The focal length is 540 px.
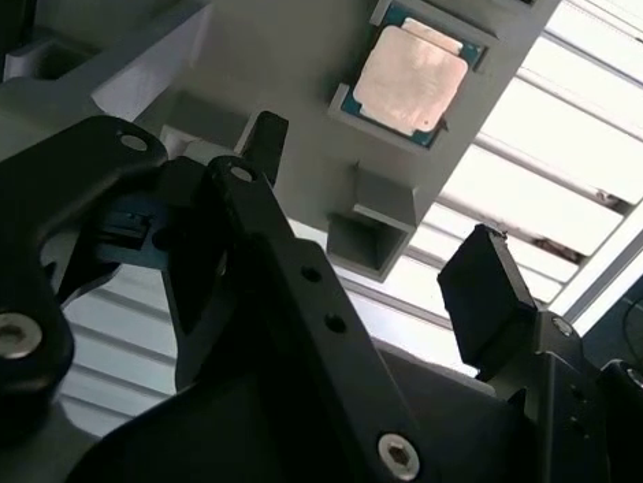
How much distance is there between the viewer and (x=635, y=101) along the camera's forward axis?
0.260 meters

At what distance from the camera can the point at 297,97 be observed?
26.5 centimetres

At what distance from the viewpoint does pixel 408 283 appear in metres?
0.333

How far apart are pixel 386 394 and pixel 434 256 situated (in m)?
0.257

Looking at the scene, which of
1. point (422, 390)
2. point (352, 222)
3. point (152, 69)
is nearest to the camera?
point (422, 390)

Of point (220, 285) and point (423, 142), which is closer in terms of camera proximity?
point (220, 285)

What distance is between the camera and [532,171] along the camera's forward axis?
0.934 ft

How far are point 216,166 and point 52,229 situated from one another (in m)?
0.039

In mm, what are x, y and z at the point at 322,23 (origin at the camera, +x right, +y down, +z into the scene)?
(0, -100, 244)

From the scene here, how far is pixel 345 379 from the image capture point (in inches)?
2.72

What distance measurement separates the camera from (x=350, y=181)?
11.40 inches

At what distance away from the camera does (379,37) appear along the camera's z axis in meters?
0.232

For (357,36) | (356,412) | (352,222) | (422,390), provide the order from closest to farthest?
(356,412)
(422,390)
(357,36)
(352,222)

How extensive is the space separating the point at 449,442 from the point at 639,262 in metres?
0.288

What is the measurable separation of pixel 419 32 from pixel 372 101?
3.7cm

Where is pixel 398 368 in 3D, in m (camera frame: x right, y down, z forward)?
(0.012, 0.020, 0.087)

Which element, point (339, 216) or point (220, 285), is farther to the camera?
point (339, 216)

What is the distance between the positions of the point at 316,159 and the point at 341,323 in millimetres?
211

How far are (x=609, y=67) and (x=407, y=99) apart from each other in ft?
0.332

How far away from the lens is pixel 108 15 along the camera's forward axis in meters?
0.249

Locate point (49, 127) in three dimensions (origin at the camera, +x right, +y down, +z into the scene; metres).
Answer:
(-0.066, -0.028, 0.132)

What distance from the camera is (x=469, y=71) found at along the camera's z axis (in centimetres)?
24.9
